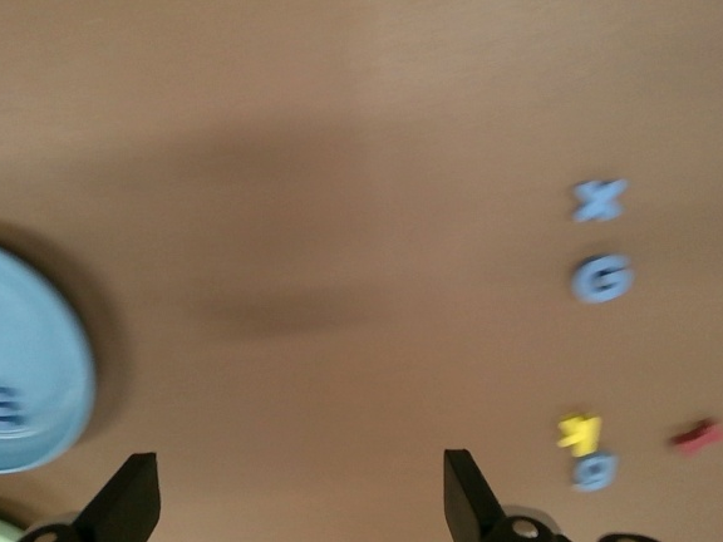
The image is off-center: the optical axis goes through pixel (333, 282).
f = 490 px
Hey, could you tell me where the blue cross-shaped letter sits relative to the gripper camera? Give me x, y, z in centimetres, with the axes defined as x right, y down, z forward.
(16.3, -5.5, 29.8)
